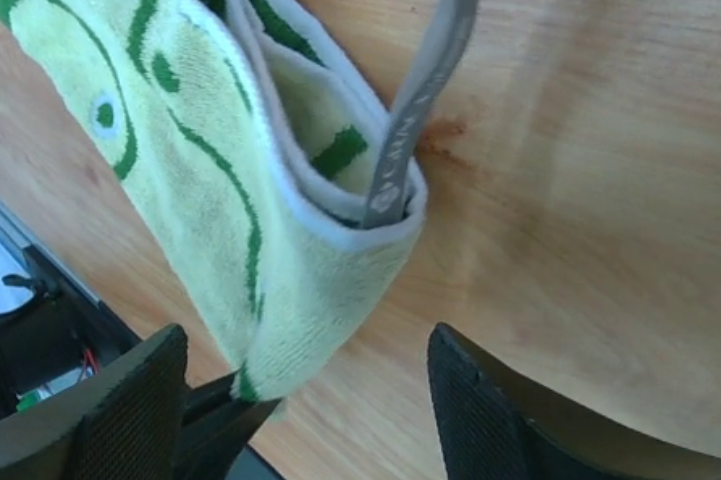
**Question:** What lateral offset separates the towel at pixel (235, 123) from the gripper's fingertips? Report lengths in millimetres.
**Answer:** 21 mm left to line up with the towel.

**Question:** Determine the axial distance between the fingertips and the towel. Report lengths in millimetres.
**Answer:** 61 mm more.

